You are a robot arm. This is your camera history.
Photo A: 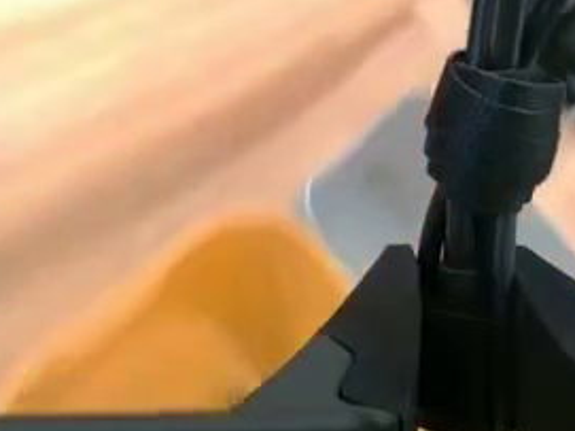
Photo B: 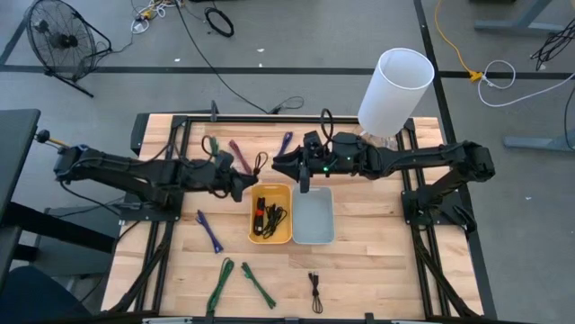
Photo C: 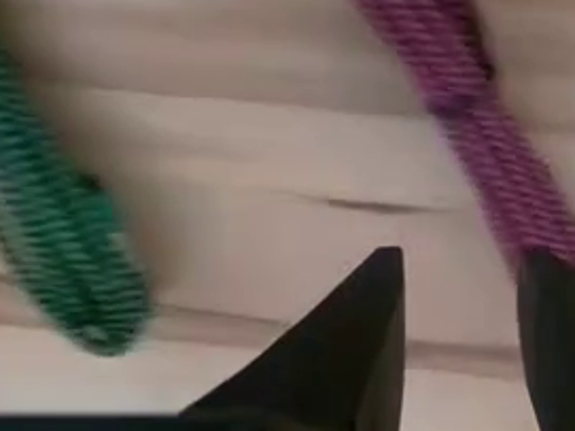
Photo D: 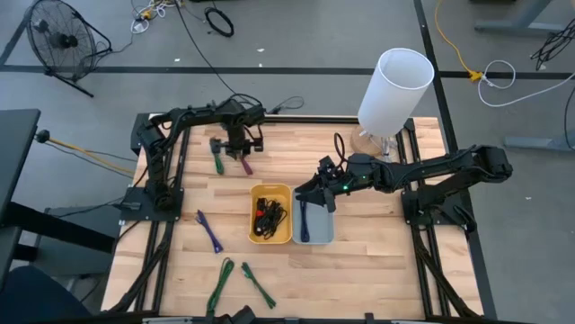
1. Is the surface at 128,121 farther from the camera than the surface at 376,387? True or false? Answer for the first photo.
true
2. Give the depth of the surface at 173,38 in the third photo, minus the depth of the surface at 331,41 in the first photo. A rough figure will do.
-34 centimeters
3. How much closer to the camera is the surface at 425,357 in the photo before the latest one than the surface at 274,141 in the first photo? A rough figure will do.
24 centimeters
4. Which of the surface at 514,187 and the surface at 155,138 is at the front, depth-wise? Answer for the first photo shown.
the surface at 514,187
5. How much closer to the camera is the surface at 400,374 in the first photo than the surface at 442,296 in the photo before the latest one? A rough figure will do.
9 centimeters
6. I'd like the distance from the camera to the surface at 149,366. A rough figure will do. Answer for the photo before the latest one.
around 19 centimeters
